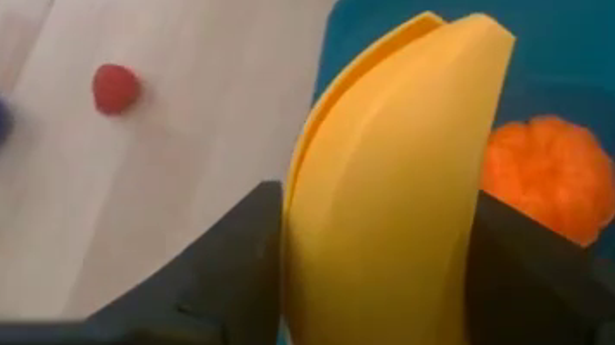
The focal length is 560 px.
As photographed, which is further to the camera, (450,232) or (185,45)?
(185,45)

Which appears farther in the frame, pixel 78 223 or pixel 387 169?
pixel 78 223

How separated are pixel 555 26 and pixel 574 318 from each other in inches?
6.91

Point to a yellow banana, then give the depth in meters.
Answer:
(391,197), 0.079 meters

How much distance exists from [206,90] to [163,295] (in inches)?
9.69

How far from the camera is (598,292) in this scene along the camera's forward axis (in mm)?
66

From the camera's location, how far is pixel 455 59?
8.0 cm

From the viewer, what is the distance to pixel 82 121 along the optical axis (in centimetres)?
31.8

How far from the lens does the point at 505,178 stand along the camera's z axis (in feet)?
0.70

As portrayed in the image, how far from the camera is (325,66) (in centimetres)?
21.5

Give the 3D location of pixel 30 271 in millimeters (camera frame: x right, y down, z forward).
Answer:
(-149, 53, 306)

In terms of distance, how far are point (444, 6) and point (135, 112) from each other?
0.18m

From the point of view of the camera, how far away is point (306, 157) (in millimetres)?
89

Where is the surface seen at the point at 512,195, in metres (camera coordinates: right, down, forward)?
(0.075, 0.008, 0.210)

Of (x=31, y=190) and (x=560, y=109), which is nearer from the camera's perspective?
(x=560, y=109)

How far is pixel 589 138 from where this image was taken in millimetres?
210

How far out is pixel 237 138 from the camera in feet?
0.95

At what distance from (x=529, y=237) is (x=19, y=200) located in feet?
1.00
